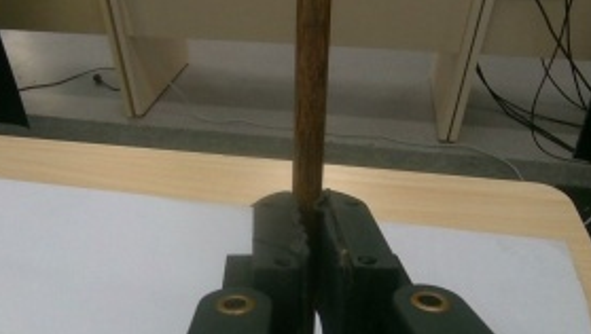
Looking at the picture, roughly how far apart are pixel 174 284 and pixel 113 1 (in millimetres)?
1529

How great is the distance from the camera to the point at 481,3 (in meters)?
1.436

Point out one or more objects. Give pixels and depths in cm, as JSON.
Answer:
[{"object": "dark wooden chopstick", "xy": [314, 53], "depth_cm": 8.0}]

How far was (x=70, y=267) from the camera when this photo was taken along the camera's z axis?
31.1 centimetres

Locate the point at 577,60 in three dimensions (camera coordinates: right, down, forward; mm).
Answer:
(850, -321, 1475)

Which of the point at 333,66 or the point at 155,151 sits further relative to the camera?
the point at 333,66

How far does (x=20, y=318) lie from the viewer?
0.900ft

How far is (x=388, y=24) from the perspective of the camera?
4.996 ft

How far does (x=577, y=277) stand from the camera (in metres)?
0.314

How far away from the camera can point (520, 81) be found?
2.118 meters

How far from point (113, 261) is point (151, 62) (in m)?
1.728

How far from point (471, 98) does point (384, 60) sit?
52.2 centimetres

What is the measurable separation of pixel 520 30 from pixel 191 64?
145.8cm

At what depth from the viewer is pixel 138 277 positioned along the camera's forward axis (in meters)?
0.305

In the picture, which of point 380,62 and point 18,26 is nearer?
point 18,26

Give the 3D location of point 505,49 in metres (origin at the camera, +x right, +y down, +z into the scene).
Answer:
(0.651, -0.364, 1.509)

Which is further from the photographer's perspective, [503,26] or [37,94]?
[37,94]

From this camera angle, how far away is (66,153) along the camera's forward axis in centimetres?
46.4
